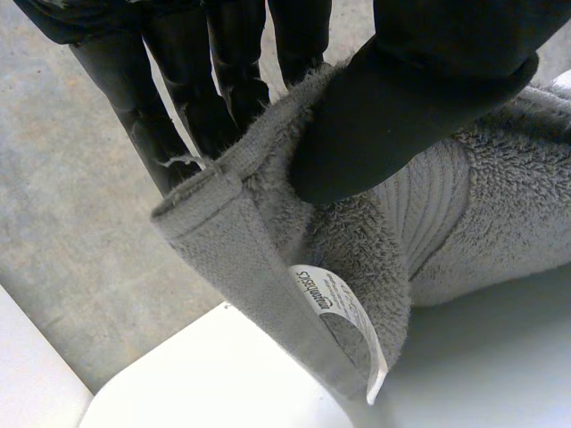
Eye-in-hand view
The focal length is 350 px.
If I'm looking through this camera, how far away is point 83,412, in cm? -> 53.9cm
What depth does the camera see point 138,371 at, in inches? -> 22.5in
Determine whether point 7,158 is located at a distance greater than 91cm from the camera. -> no
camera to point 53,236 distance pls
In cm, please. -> 57.0cm
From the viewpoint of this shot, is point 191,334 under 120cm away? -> yes
